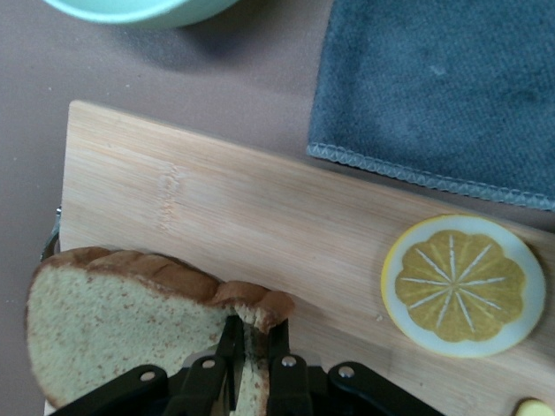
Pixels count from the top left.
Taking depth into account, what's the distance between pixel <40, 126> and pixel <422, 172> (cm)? 21.6 centimetres
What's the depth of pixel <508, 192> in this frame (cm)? 13.2 centimetres
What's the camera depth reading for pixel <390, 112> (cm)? 14.0 centimetres
